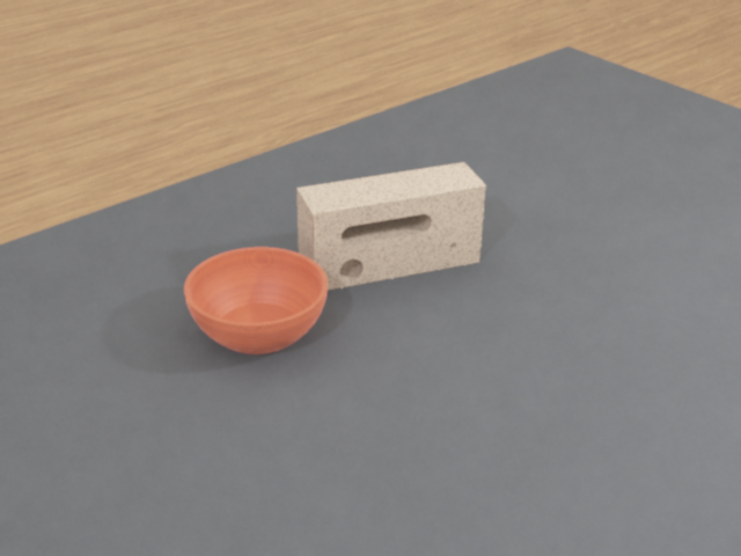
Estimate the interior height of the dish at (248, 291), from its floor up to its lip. 0.032 m
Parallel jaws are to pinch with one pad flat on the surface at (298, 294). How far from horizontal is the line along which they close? 35°
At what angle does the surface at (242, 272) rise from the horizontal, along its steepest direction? 67°
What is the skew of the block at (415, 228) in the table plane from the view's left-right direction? 20°
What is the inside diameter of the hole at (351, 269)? 0.017 m
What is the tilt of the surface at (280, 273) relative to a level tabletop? 66°
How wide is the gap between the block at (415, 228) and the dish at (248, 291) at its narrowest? 0.010 m
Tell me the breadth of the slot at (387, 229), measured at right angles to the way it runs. 0.015 m
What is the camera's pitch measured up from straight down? 57°
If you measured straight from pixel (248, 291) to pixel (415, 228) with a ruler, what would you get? 0.121 m
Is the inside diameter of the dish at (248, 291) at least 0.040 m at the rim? yes
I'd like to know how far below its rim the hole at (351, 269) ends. 0.009 m
